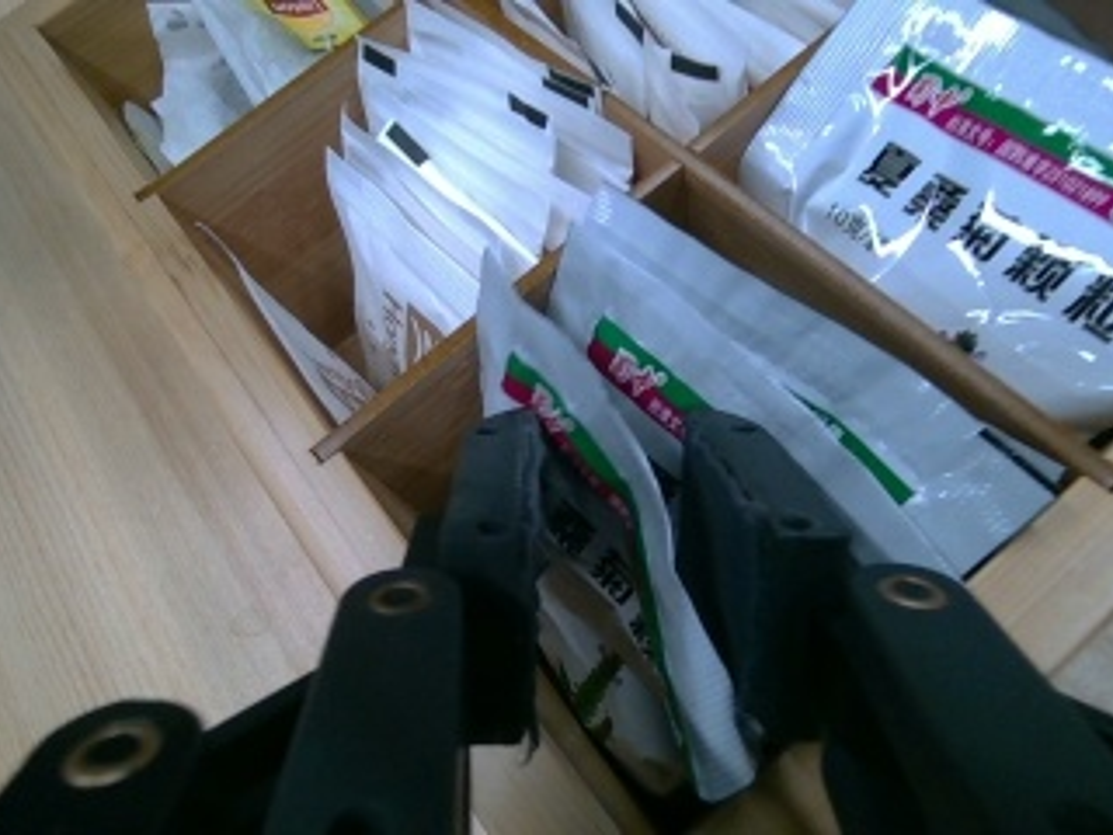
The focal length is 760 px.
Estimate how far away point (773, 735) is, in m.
0.073
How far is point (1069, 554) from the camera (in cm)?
8.3
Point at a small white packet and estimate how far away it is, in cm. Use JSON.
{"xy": [537, 377], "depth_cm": 9.5}
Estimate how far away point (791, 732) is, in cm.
7.2
